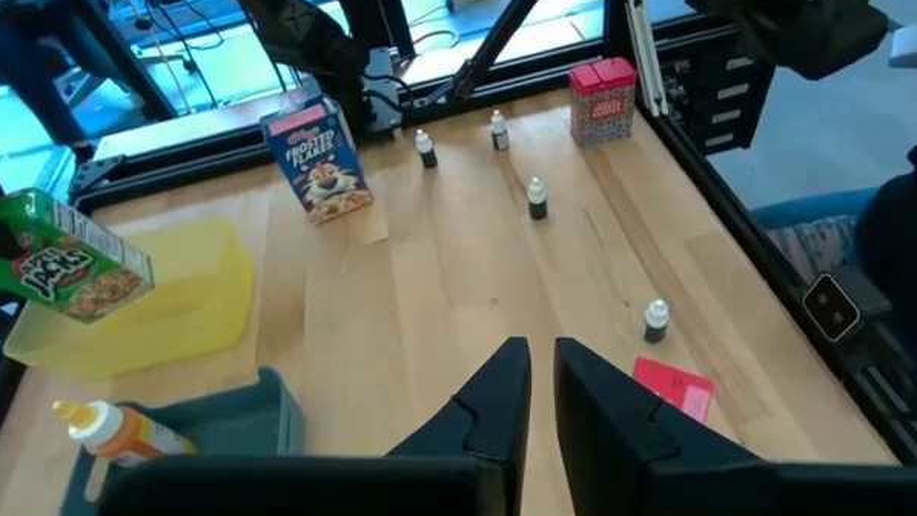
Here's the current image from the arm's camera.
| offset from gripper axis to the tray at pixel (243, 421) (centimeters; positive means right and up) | (-22.4, -20.9) |
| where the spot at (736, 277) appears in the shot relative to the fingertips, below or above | above |
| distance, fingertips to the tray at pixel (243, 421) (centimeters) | 40.0 |
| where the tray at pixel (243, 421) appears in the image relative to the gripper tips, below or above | below |
